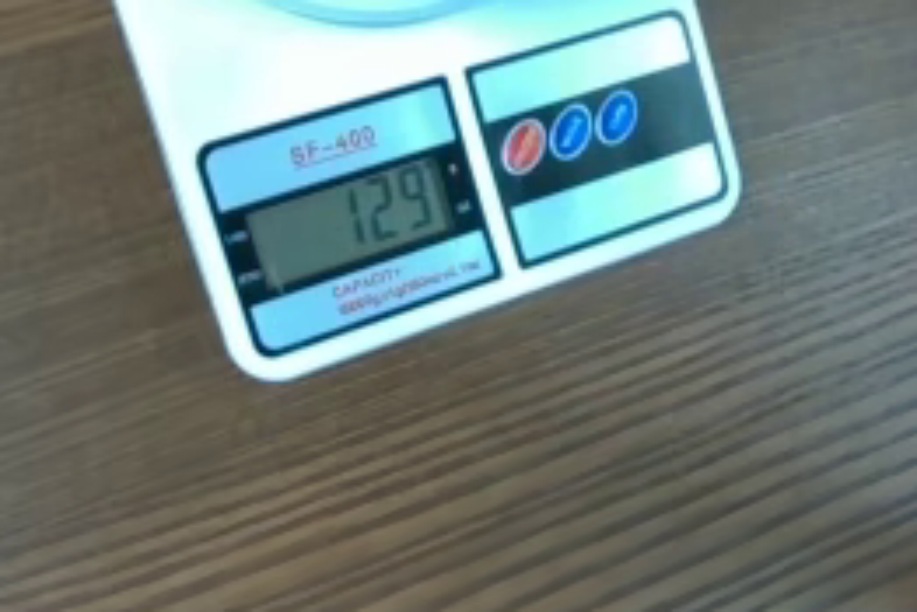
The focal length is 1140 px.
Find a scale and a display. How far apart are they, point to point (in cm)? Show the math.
Scale: at (442, 131), depth ≈ 29.8 cm
Display: at (372, 215), depth ≈ 29.3 cm
Gap in the image plane ≈ 2.8 cm
Depth gap = 29.8 − 29.3 = 0.5 cm
Straight-line distance = √(gap in the image plane² + depth gap²) = √(2.8² + 0.5²) = 2.8 cm
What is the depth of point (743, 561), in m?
0.33
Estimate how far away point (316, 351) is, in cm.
28.8
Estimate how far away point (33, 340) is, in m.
0.28
